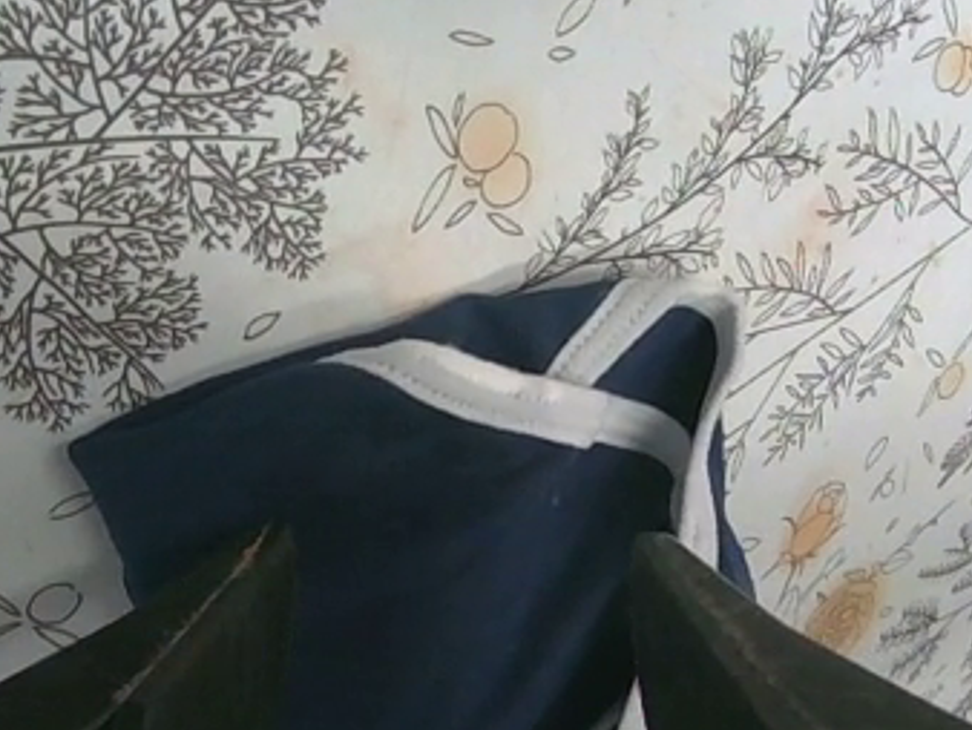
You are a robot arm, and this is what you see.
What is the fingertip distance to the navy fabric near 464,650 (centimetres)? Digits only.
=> 3.6
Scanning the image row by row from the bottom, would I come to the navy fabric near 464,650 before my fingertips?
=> yes
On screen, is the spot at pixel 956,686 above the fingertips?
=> no
